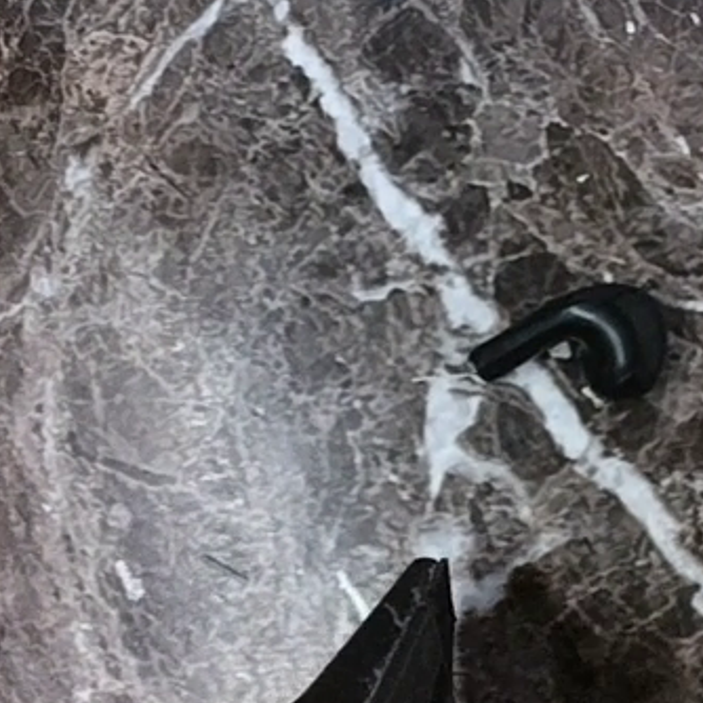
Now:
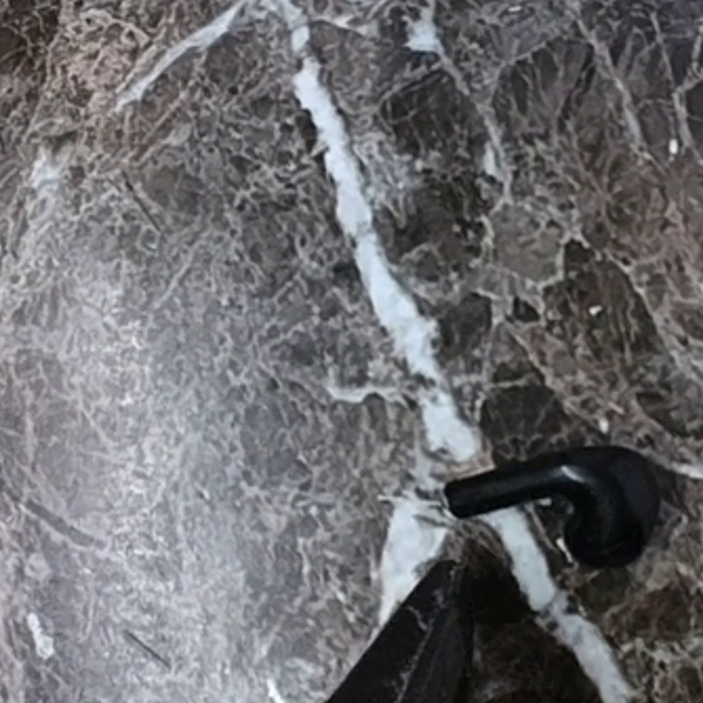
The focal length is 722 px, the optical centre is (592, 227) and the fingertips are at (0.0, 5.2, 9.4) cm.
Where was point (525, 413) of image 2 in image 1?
[533, 279]
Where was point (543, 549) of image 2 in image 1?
[571, 399]
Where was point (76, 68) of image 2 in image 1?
[89, 83]
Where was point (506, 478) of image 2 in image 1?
[520, 331]
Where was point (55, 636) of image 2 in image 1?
[143, 577]
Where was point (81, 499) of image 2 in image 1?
[150, 444]
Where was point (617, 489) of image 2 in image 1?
[624, 319]
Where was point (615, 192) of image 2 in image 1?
[584, 75]
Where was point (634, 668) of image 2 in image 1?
[677, 501]
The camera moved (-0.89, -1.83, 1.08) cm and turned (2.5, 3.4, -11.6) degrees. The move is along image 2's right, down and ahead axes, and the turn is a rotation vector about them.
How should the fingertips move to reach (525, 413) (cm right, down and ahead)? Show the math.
Same point in image 1: (533, 279)
Lens distortion: small
Corrected for the turn = (533, 279) rotated by (-2.5, -3.4, 11.6) degrees = (477, 294)
Shift in y = 294 - 413 = -119 px
Pixels from centre = 294 - 227 = 67 px
Depth = (focal length * move down - pixels from centre * move ahead) / shift = (722 * (-1.83) - 67 * 1.08) / (-119) = (-1321.26 - 72.36) / (-119) = -1393.62 / (-119) = 11.7 cm
Right of the camera = (x - centre x) * depth / focal length = (525 - 592) * 11.7 / 722 = -1.1 cm
Down from the camera = (y - centre y) * depth / focal length = (413 - 227) * 11.7 / 722 = 3.0 cm
Offset = (right, down, depth) - fingertips = (-1.1, 3.0, 11.7) - (0.0, 5.2, 9.4) = (-1.1, -2.2, 2.3) cm
Between the fingers? no
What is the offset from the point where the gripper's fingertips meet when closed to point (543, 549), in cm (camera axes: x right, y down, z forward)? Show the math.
Same point in image 1: (571, 399)
Lens distortion: too large to triangulate
Depth ≈ 10.3 cm
Right of the camera ≈ -0.8 cm
Down from the camera ≈ 4.9 cm
Offset = (right, down, depth) - fingertips = (-0.8, 4.9, 10.3) - (0.0, 5.2, 9.4) = (-0.8, -0.3, 0.9) cm
Between the fingers? maybe
